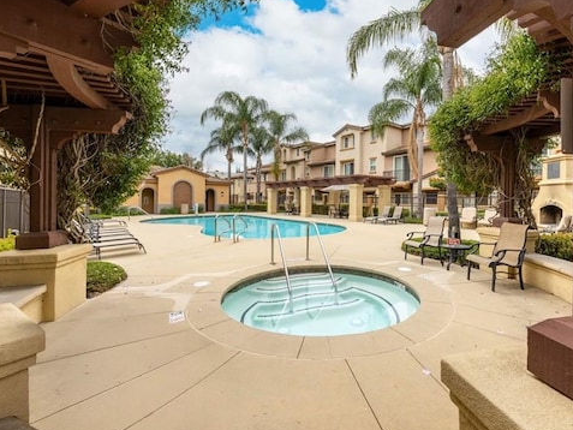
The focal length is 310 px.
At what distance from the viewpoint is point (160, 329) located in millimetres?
3841

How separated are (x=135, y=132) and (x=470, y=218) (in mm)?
18791

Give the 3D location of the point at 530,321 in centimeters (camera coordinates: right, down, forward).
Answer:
(320, 140, 412)

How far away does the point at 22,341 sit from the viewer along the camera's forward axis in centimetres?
160

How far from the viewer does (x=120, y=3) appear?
2308 millimetres

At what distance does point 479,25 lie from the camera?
2.14 metres

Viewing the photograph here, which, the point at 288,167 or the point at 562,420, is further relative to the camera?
the point at 288,167

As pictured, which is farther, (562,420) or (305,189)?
(305,189)

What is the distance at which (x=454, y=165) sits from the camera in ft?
25.0

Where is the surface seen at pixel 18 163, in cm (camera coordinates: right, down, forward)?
(-363, -69, 421)

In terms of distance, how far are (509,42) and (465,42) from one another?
2.75 metres

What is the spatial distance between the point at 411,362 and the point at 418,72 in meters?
14.9

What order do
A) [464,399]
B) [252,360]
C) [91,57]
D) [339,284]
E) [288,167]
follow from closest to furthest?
[464,399] → [91,57] → [252,360] → [339,284] → [288,167]

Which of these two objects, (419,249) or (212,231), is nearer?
(419,249)

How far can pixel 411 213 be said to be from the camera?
22787mm

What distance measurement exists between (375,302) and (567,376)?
4964 mm

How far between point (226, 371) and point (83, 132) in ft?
12.4

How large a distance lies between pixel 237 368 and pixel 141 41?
3.13 meters

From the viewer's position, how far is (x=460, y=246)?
7.01m

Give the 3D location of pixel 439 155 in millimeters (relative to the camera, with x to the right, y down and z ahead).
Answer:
(3858, -1502, 7905)

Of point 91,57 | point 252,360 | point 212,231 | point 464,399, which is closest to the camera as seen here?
point 464,399

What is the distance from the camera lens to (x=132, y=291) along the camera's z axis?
5.35 metres

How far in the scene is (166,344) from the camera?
348 cm
